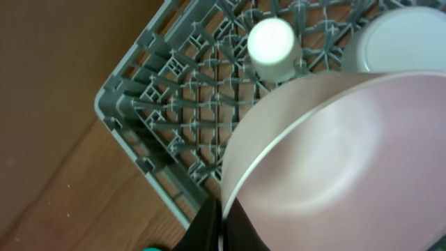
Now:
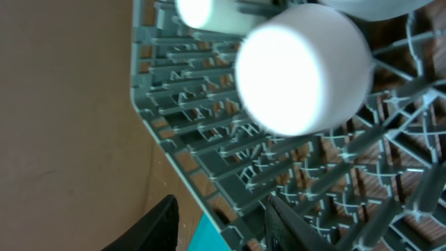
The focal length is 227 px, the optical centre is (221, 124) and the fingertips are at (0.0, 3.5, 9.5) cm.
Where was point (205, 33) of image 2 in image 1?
[247, 68]
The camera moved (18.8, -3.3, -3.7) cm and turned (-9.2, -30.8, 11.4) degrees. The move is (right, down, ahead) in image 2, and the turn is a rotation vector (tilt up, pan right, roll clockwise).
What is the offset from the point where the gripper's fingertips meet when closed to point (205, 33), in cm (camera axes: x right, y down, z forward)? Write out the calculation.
Same point in image 1: (247, 68)
Lens distortion: small
With the camera's turn undone = (247, 68) rotated by (9.2, 30.8, -11.4) degrees = (379, -12)
Shift in x = 379 − 205 = 174 px
Pixels from centre = 379 − 221 = 158 px
Depth = (focal length × move right − pixels from centre × move ahead) ÷ shift = (227 × 18.8 − 158 × (-3.7)) ÷ 174 = (4267.6 − (-584.6)) ÷ 174 = 4852.2 ÷ 174 = 27.9 cm
Right of the camera = (x − centre x) × depth ÷ focal length = (205 − 221) × 27.9 ÷ 227 = -2.0 cm
Down from the camera = (y − centre y) × depth ÷ focal length = (33 − 124) × 27.9 ÷ 227 = -11.2 cm
Offset = (right, down, depth) − fingertips = (-2.0, -11.2, 27.9) − (0.0, 3.5, 9.5) = (-2.0, -14.7, 18.4) cm
Between the fingers? no
